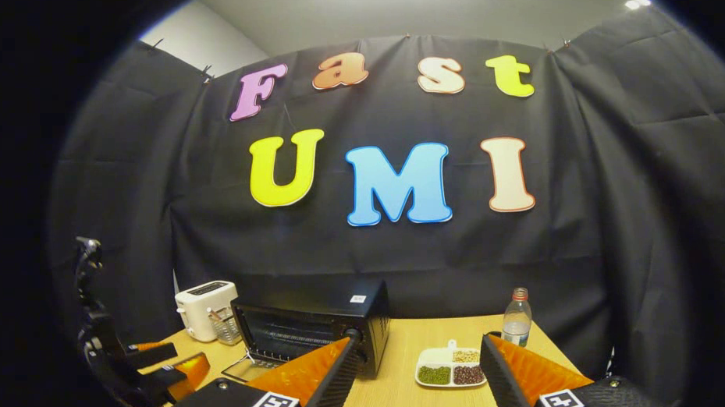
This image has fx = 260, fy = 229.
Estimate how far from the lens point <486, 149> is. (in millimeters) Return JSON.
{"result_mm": 717}
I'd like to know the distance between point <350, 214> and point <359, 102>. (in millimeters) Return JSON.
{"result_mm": 453}
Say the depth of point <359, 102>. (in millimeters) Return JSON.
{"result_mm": 842}
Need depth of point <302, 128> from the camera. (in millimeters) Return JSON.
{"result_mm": 879}
